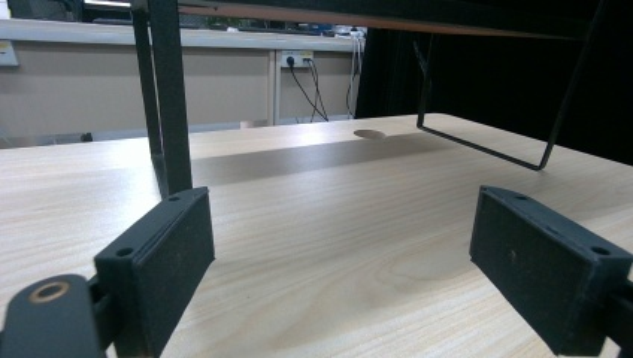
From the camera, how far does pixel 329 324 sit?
148mm

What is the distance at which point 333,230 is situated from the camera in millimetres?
222

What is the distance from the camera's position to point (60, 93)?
3.648ft

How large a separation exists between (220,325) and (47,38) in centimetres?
131.7

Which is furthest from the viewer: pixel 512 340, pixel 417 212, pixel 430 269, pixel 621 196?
pixel 621 196

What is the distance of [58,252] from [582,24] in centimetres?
44.0

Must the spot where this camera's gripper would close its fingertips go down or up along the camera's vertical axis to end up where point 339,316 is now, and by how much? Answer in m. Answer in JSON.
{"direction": "down", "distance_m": 0.059}

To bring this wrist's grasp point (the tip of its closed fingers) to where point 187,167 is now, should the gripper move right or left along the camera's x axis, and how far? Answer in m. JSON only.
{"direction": "left", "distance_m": 0.070}

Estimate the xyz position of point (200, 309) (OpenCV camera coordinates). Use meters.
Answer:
(-0.053, 0.061, 0.151)

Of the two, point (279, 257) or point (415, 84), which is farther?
point (415, 84)

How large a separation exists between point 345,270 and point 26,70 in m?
1.353

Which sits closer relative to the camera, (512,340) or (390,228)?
(512,340)

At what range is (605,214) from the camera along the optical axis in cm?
27.1

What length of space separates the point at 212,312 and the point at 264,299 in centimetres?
2.5

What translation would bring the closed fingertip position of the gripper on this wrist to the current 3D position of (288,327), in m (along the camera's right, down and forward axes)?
(-0.022, 0.060, 0.033)

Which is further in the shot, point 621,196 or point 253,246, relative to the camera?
point 621,196

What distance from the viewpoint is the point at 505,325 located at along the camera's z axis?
154mm

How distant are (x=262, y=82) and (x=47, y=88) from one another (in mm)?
770

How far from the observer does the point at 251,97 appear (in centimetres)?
144.3

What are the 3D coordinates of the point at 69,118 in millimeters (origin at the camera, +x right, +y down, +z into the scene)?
(-882, -216, 1152)

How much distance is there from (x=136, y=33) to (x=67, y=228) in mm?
162

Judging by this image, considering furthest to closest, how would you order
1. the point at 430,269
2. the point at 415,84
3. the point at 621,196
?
the point at 415,84
the point at 621,196
the point at 430,269

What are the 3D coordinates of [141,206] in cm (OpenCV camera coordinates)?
(-12.4, 2.0, 23.0)

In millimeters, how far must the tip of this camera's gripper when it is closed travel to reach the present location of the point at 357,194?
164

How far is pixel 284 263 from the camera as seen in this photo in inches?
7.33

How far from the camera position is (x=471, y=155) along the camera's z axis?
1.289ft

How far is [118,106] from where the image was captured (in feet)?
3.966
